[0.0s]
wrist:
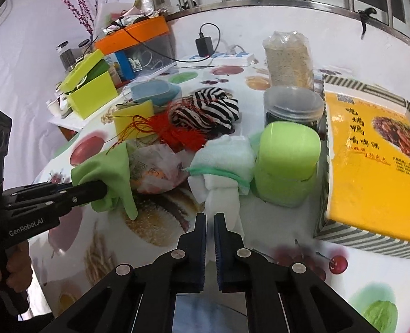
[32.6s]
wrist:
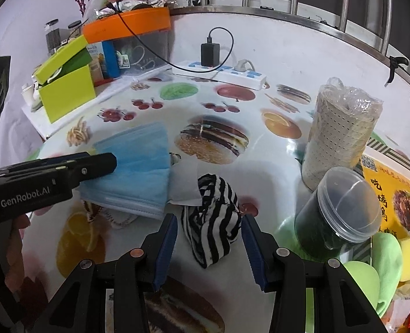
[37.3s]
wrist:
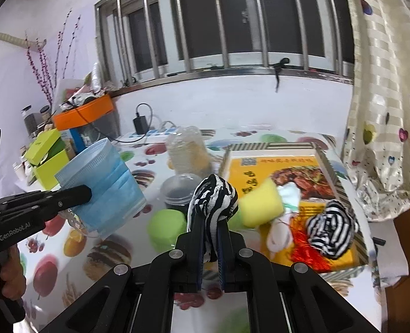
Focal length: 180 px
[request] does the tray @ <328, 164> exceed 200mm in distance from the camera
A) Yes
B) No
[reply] A
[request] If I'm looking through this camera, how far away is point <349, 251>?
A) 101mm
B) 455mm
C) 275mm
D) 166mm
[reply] D
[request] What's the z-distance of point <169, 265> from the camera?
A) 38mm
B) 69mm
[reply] B
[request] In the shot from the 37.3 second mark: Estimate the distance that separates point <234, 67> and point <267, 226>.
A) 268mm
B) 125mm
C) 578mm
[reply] C
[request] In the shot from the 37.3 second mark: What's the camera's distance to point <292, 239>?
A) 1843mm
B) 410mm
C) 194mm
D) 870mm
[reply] C
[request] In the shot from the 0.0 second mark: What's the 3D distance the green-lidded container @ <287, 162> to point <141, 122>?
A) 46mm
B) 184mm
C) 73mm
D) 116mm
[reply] B
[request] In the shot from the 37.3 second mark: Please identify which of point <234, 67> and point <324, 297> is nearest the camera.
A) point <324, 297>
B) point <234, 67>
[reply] A
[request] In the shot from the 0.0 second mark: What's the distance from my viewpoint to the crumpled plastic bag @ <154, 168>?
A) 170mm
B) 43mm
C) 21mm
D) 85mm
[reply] A
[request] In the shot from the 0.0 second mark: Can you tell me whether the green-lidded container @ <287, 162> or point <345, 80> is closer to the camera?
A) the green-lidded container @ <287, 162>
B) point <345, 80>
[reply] A
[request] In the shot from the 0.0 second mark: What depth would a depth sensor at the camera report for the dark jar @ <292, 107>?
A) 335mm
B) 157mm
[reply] B
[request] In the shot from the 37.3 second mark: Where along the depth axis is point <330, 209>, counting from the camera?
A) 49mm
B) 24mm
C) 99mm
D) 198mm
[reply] D
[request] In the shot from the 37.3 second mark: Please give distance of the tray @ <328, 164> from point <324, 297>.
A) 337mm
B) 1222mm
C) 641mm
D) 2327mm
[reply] A
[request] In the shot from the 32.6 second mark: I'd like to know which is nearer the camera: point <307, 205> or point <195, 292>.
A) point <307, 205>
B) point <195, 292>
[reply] B
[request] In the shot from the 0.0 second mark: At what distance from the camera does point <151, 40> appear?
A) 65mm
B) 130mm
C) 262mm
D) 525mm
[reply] D
